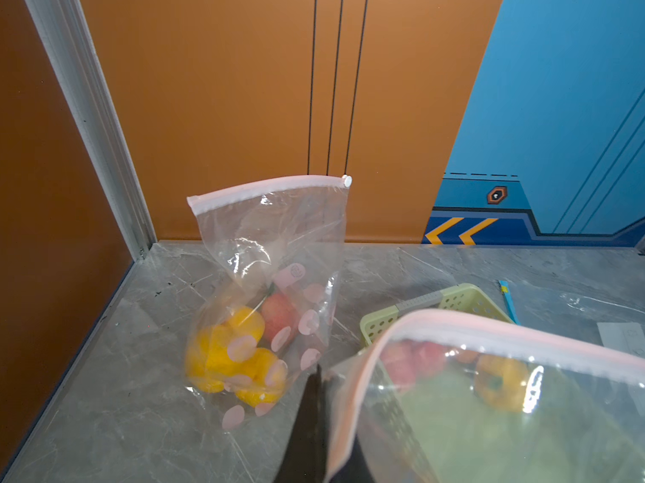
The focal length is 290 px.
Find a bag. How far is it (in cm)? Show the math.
Location: (272, 225)
Edge pixels: (265, 413), (269, 179)
Size in the image = sqrt((269 - 265)^2 + (413 - 179)^2) = 234 px
Real size: about 25.5 cm
Depth = focal length * real size / size in the image = 290 * 25.5 / 234 = 31.6 cm
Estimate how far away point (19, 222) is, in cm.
34.7
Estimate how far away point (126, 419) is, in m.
0.35
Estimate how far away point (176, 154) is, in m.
0.51
